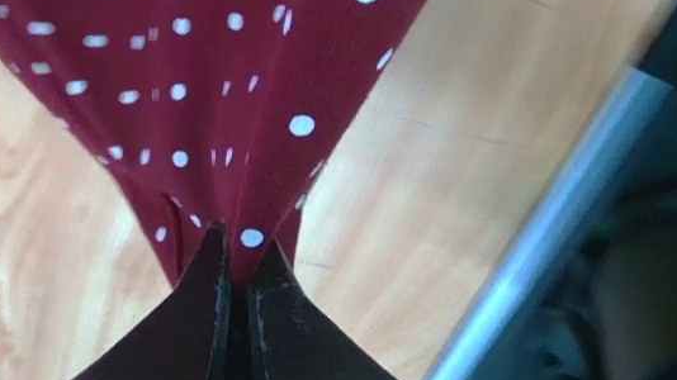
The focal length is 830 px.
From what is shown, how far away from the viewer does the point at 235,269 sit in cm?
12.1

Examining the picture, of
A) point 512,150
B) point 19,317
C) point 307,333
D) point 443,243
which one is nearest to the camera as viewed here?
point 307,333

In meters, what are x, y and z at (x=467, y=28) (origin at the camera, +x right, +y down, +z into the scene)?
(0.035, -0.045, 0.231)

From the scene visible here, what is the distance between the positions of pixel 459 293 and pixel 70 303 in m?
0.14

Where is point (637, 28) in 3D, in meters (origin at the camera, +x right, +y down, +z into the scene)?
(0.079, -0.044, 0.228)

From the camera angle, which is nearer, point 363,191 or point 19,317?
point 363,191

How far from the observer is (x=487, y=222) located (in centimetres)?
26.7

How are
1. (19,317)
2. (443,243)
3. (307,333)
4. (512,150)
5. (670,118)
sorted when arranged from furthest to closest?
1. (19,317)
2. (443,243)
3. (512,150)
4. (670,118)
5. (307,333)

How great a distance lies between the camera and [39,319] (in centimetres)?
31.2

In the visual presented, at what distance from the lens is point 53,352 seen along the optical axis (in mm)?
322

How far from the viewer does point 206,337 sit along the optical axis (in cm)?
9.4

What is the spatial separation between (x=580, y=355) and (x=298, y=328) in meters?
0.20

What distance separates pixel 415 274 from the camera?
282mm

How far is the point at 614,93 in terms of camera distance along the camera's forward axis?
0.784ft

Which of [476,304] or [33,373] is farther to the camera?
[33,373]

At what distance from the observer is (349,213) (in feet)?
0.89

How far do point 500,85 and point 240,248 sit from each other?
0.13 metres

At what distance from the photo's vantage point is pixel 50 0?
0.23 metres

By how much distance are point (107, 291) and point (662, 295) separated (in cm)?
18.8

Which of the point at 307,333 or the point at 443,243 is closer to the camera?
the point at 307,333

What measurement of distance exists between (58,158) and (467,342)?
15.3cm

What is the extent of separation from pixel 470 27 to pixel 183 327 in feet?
0.52

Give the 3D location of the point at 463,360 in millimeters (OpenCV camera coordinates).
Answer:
(42, 59, 298)
